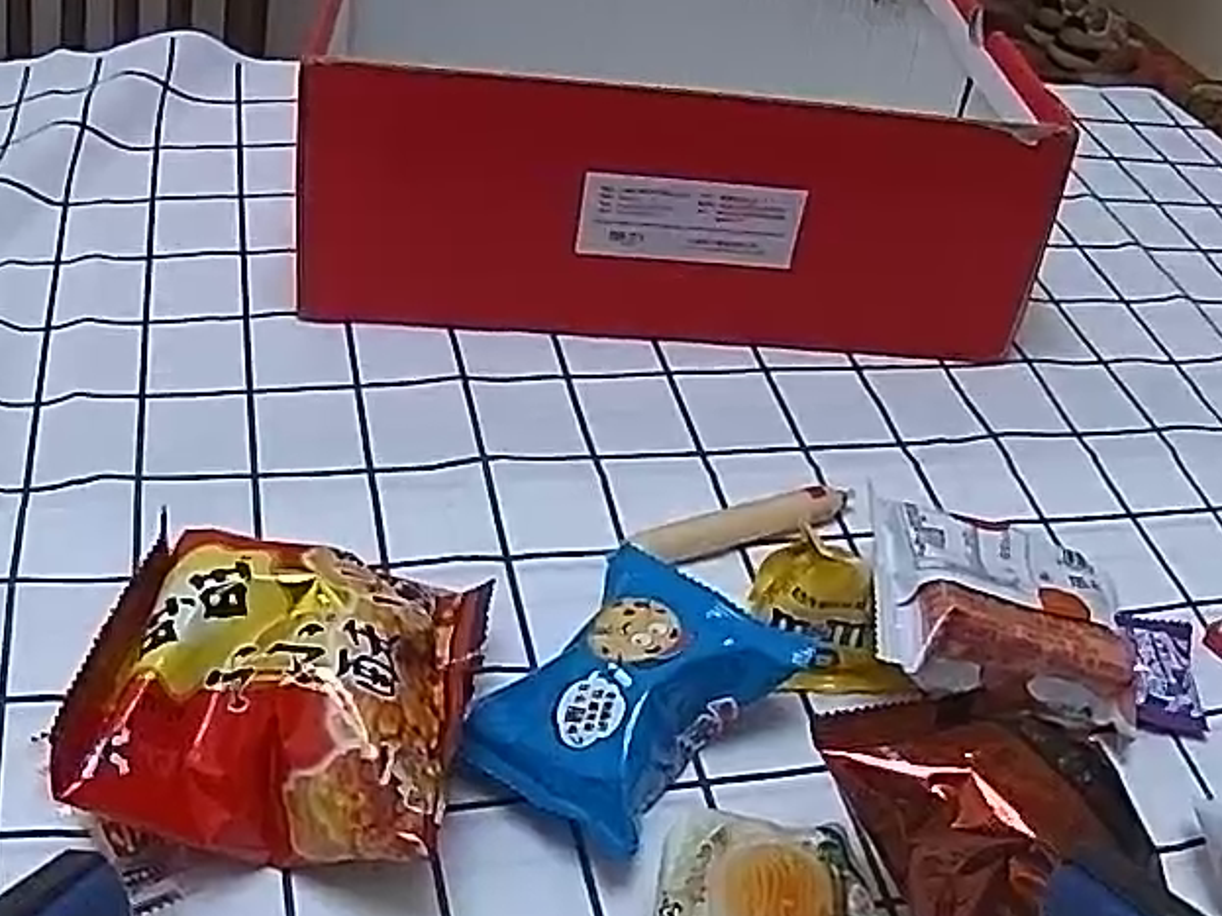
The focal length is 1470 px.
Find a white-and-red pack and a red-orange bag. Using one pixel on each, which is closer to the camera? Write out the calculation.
White-and-red pack: at (1007, 622), depth ≈ 41.0 cm
Red-orange bag: at (269, 728), depth ≈ 34.8 cm
Compare the depths: 34.8 < 41.0
Closer: red-orange bag
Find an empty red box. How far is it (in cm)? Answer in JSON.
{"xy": [677, 187], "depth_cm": 51.5}
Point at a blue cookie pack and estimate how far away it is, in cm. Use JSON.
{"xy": [630, 697], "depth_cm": 38.1}
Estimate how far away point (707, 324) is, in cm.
56.1
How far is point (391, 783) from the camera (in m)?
0.341
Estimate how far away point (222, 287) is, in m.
0.562
